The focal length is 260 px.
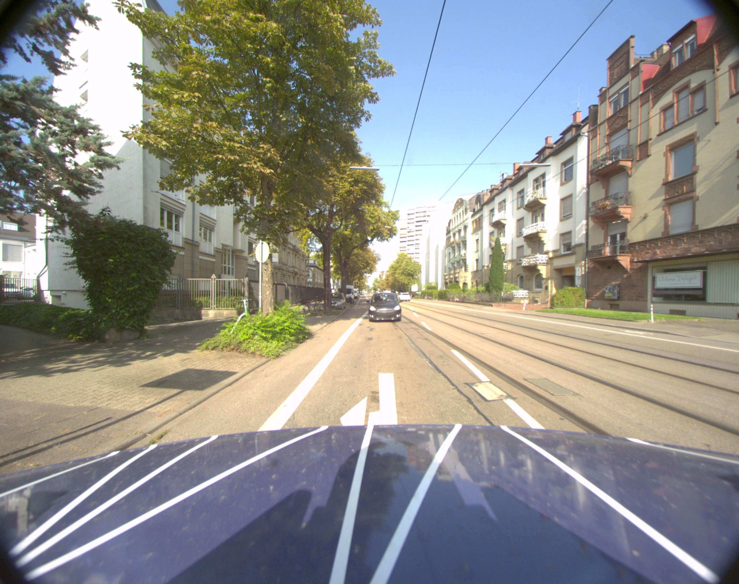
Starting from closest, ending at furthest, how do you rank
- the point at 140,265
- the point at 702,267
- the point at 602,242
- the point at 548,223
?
1. the point at 140,265
2. the point at 702,267
3. the point at 602,242
4. the point at 548,223

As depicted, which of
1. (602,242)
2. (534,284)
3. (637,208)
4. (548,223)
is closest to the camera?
(637,208)

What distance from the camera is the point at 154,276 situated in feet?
23.7

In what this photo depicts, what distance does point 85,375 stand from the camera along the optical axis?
15.9 feet

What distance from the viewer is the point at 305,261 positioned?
53608 millimetres

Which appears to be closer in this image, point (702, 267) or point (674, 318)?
point (674, 318)

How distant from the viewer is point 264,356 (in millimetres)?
6336

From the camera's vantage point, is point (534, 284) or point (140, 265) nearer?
point (140, 265)

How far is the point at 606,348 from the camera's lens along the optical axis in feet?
24.7

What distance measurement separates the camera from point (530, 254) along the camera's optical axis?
28069 mm

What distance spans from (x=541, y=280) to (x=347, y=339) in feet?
93.6

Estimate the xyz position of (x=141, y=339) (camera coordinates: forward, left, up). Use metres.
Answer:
(7.40, 6.55, -1.28)

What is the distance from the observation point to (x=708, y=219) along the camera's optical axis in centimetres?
1474

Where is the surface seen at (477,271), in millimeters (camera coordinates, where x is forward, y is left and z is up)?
(44995, -18422, 3982)

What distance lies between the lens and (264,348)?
22.1 feet

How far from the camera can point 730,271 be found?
45.2 ft

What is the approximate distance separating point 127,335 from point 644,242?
2822 centimetres

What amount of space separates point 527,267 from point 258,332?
101ft

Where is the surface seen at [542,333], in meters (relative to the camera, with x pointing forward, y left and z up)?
(10.31, -6.80, -1.53)

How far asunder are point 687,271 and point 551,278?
914cm

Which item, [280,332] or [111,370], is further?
[280,332]

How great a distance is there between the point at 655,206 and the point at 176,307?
30.8 meters

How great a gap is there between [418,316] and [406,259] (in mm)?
60725
